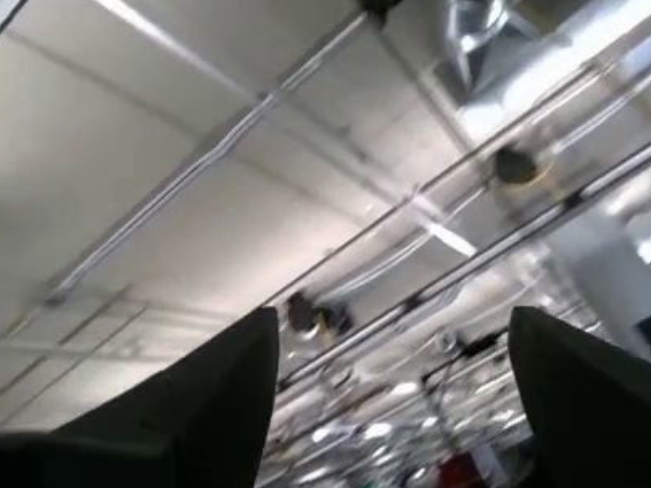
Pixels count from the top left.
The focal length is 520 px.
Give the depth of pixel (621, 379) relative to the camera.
around 7.0 centimetres
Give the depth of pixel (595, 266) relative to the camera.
around 489.4 centimetres
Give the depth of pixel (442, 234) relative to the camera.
around 390.5 centimetres
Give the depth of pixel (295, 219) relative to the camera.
around 320.6 centimetres
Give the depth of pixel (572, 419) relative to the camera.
around 8.0 centimetres
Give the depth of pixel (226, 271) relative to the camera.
around 339.7 centimetres
